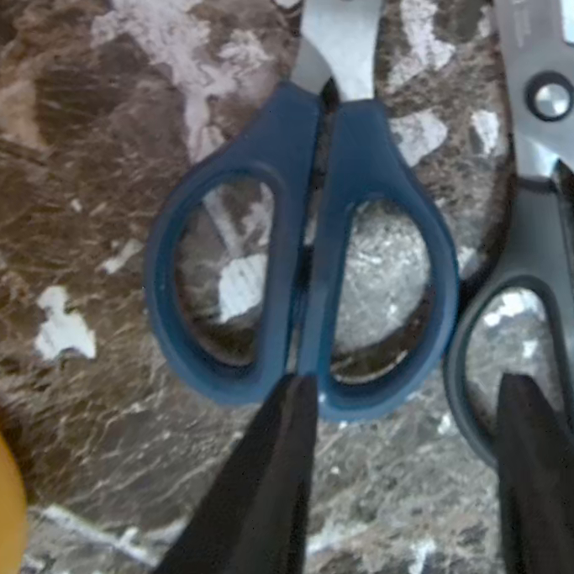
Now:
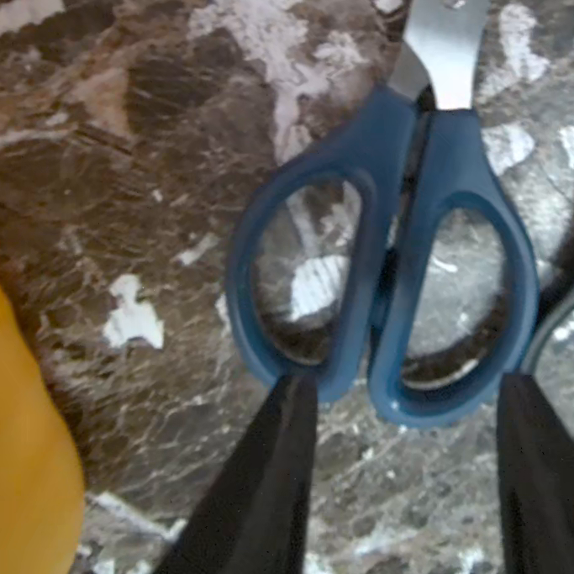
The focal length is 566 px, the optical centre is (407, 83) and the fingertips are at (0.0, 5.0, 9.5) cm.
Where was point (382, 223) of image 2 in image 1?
[295, 219]
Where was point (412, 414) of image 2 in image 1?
[345, 409]
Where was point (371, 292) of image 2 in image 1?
[289, 289]
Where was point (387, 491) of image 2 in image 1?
[333, 487]
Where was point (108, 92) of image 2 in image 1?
[18, 104]
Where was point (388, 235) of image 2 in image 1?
[303, 231]
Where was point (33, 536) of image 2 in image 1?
out of view
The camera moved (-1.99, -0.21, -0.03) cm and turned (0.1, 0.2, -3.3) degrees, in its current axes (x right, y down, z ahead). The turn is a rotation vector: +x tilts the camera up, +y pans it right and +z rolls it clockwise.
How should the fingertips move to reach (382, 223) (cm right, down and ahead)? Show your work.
Match in image 1: (295, 219)
Lens distortion: small
Without the rotation = (295, 219) rotated by (-0.1, -0.2, 3.3) degrees = (285, 213)
Parallax in x = 285 − 382 = -97 px
Pixels from centre = 285 − 407 = -122 px
Depth = (focal length × move right − pixels from centre × move ahead) / parallax = (566 × (-1.99) − (-122) × (-0.03)) / (-97) = (-1126.34 − 3.66) / (-97) = -1130 / (-97) = 11.6 cm
Right of the camera ≈ -0.5 cm
Down from the camera ≈ 2.7 cm
Offset = (right, down, depth) − fingertips = (-0.5, 2.7, 11.6) − (0.0, 5.0, 9.5) = (-0.5, -2.3, 2.1) cm
Between the fingers? no
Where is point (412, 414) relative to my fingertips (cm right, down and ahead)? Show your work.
Match in image 1: (345, 409)
Lens distortion: small
Without the rotation = (345, 409) rotated by (-0.1, -0.2, 3.3) degrees = (324, 406)
Parallax in x = 324 − 412 = -88 px
Pixels from centre = 324 − 407 = -83 px
Depth = (focal length × move right − pixels from centre × move ahead) / parallax = (566 × (-1.99) − (-83) × (-0.03)) / (-88) = (-1126.34 − 2.49) / (-88) = -1128.83 / (-88) = 12.8 cm
Right of the camera ≈ 0.1 cm
Down from the camera ≈ 7.0 cm
Offset = (right, down, depth) − fingertips = (0.1, 7.0, 12.8) − (0.0, 5.0, 9.5) = (0.1, 2.0, 3.3) cm
Between the fingers? no
